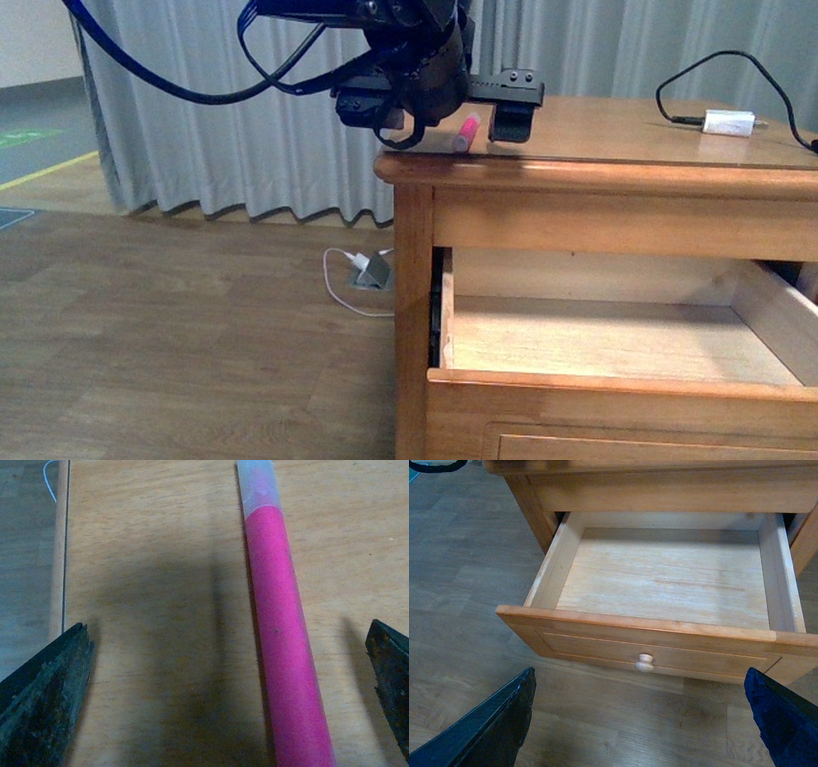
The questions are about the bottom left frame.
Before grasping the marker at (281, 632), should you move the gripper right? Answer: yep
